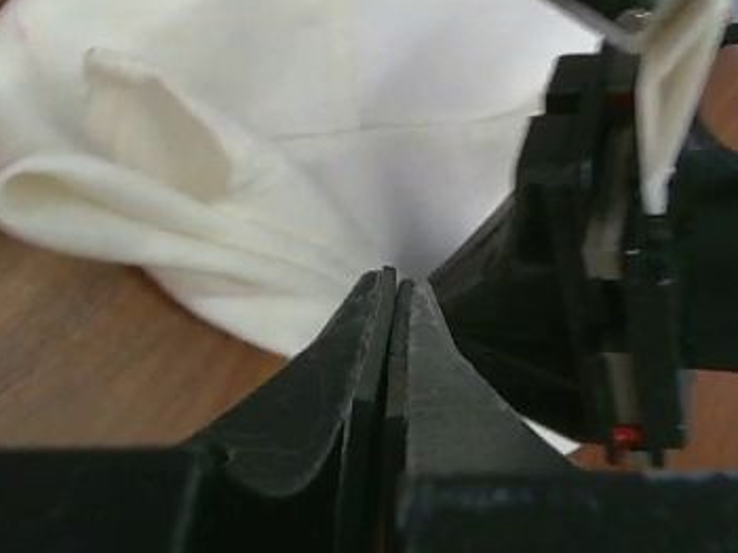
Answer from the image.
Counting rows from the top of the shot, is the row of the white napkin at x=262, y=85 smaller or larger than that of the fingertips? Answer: Smaller
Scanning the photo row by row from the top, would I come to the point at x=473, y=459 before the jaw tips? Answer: No
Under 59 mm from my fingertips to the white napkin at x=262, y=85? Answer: No
